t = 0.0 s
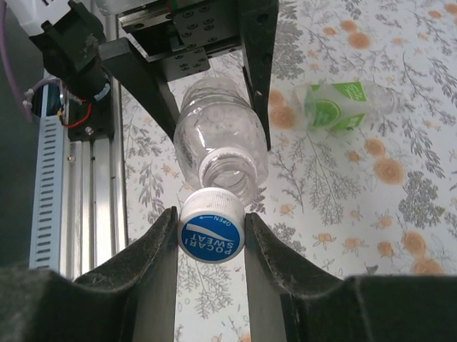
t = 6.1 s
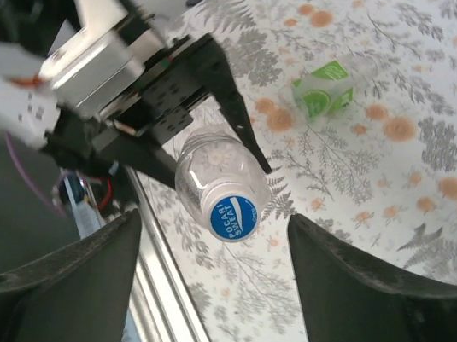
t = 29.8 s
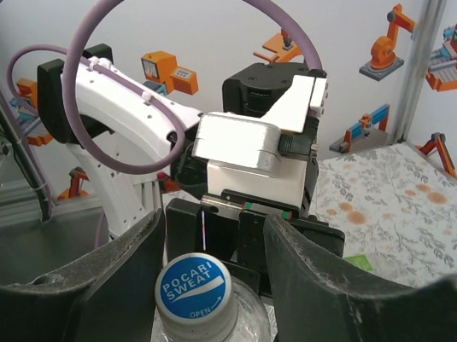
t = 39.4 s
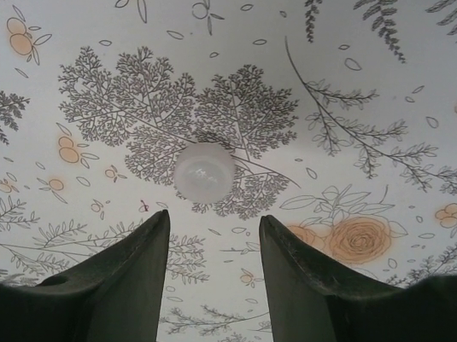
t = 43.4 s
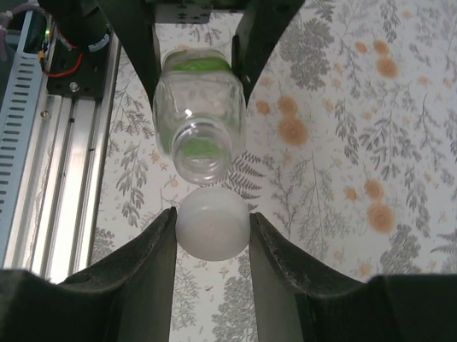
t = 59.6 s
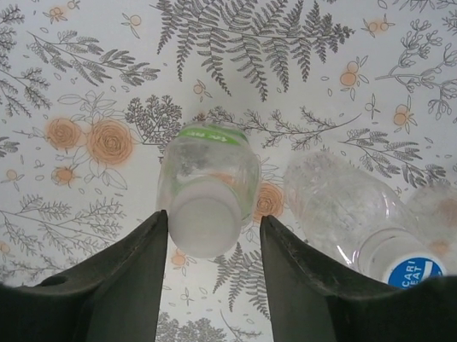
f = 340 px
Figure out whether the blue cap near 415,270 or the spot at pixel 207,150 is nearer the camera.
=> the blue cap near 415,270
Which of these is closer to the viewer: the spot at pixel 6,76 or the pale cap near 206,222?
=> the pale cap near 206,222
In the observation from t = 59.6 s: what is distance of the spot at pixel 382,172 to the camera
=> 0.304 meters
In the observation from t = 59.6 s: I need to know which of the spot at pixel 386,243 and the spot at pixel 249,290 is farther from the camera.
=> the spot at pixel 249,290
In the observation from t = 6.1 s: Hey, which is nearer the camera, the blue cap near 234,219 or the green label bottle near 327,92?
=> the blue cap
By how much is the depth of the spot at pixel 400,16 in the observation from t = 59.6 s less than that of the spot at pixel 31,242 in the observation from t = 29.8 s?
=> 0.517 meters
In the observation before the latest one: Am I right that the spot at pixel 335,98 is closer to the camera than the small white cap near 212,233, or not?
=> no
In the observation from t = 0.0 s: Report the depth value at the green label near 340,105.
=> 0.475 meters
